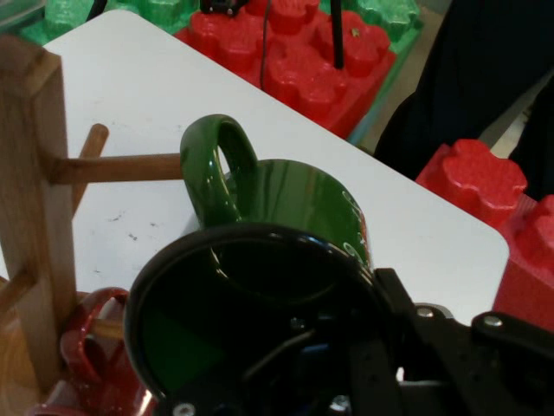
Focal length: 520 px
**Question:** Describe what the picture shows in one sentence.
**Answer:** A wooden rack with a green mug on one of its pegs stands at a white table, with a dark mug in the foreground by the black gripper, something glossy and red at the lower left, and large red and green toy-like blocks around the table.

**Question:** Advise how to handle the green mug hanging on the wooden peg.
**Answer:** Grip it gently and slide it off the peg.

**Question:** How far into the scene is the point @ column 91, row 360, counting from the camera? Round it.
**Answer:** Roughly 12 inches

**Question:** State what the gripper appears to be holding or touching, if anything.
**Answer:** Apparently the dark mug in the foreground

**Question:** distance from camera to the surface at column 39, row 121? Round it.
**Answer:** Roughly 7 inches

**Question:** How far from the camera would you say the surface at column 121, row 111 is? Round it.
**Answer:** Roughly 24 inches

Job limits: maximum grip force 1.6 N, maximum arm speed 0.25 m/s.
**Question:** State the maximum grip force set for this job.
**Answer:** 1.6 N

